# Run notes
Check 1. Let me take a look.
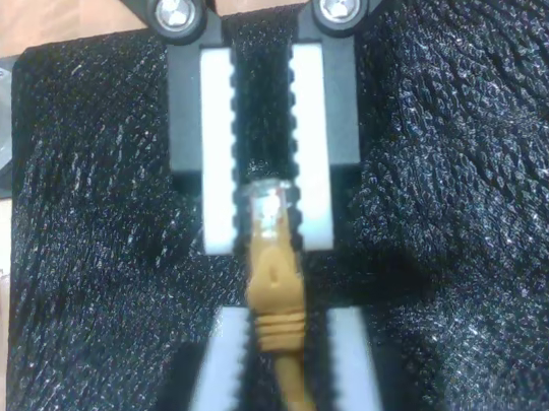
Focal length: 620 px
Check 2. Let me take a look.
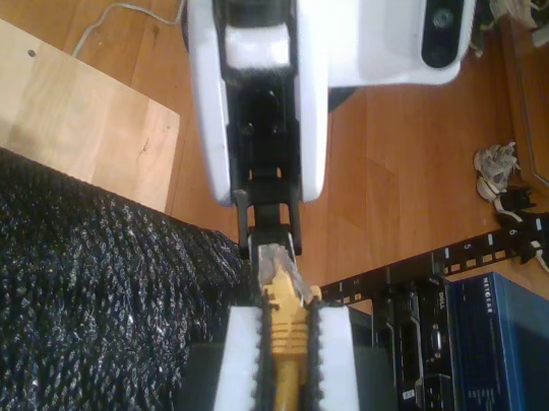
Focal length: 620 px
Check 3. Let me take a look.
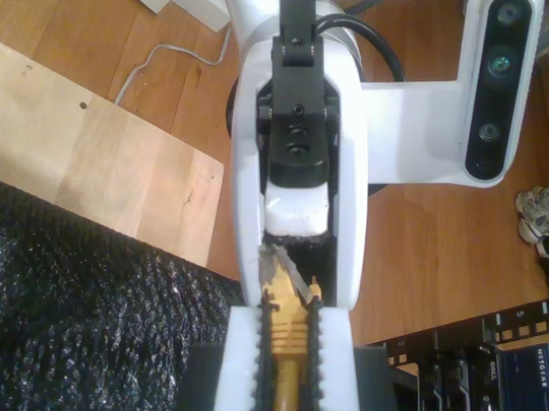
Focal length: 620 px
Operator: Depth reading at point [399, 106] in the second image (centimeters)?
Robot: 270.9
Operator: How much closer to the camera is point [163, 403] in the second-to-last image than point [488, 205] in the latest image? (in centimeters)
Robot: 222.4
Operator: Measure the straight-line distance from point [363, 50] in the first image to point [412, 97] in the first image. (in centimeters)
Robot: 5.3
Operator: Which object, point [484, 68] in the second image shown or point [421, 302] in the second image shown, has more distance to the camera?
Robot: point [484, 68] in the second image shown
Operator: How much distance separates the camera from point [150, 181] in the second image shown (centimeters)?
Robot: 70.4
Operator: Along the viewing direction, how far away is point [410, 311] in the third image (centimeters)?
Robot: 214.2
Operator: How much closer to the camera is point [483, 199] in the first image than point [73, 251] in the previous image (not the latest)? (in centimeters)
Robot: 9.2
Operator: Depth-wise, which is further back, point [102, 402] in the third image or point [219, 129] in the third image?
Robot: point [219, 129] in the third image
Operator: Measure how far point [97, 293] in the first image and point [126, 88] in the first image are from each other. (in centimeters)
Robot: 16.0
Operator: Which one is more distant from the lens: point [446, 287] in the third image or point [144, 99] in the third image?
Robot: point [446, 287] in the third image
